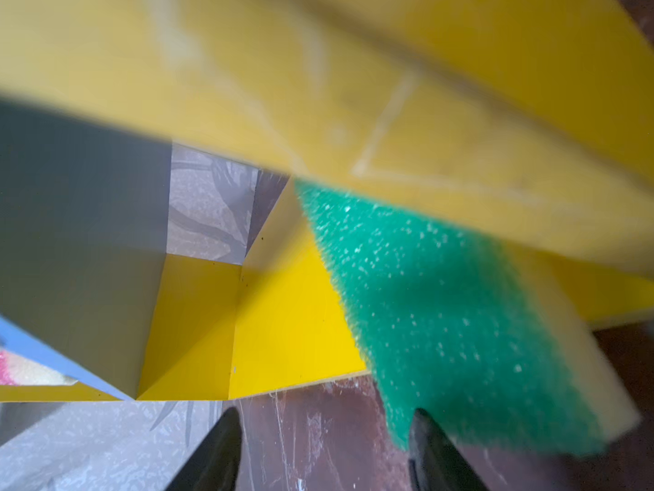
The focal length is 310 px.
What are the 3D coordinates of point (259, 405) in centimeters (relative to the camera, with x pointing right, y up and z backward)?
(-7.6, -16.8, -34.4)

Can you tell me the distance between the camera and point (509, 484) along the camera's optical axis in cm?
9.7

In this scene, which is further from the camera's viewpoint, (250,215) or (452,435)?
(250,215)

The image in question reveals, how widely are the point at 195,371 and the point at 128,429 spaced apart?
0.236 metres

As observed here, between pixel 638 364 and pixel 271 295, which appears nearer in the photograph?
pixel 638 364

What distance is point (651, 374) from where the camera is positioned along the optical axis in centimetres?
7.3

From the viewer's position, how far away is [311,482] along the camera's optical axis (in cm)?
20.9

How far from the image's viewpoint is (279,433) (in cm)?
27.7

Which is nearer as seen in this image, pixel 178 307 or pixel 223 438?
pixel 223 438

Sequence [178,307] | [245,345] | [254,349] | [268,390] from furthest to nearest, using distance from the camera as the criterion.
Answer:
[178,307] → [245,345] → [254,349] → [268,390]

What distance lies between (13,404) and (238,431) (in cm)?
64.0

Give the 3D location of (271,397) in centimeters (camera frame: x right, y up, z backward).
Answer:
(-5.7, -14.4, -31.3)

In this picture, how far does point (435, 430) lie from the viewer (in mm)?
81

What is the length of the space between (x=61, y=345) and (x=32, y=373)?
67 mm

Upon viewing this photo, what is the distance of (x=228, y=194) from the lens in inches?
25.25

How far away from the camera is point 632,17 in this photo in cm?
8.7

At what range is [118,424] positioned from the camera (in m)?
0.536

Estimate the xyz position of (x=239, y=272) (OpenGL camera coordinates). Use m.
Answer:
(-0.152, -0.044, -0.528)

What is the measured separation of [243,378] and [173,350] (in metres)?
0.129

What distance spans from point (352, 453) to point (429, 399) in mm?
106

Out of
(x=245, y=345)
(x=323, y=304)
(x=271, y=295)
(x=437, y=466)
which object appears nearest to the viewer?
(x=437, y=466)

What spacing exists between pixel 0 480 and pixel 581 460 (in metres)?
0.750

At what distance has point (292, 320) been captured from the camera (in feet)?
0.857
